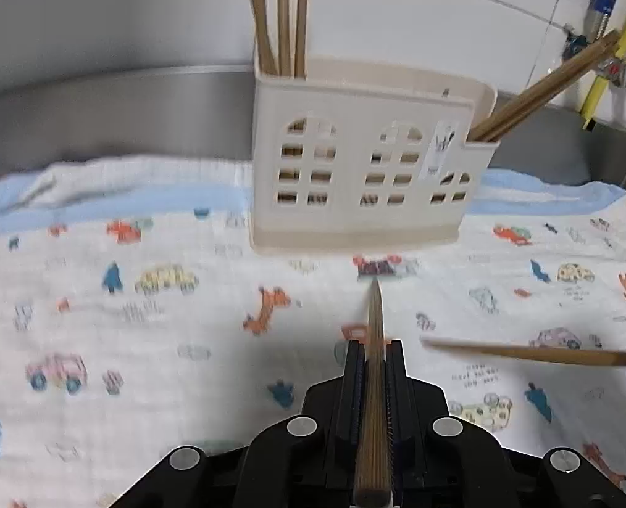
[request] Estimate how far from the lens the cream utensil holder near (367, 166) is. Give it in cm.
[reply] 26.1
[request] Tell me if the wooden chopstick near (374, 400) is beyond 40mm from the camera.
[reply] yes
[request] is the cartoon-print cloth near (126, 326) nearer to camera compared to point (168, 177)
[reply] yes
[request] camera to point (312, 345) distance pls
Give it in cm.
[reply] 24.7
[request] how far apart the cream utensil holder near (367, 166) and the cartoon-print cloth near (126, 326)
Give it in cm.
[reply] 20.3
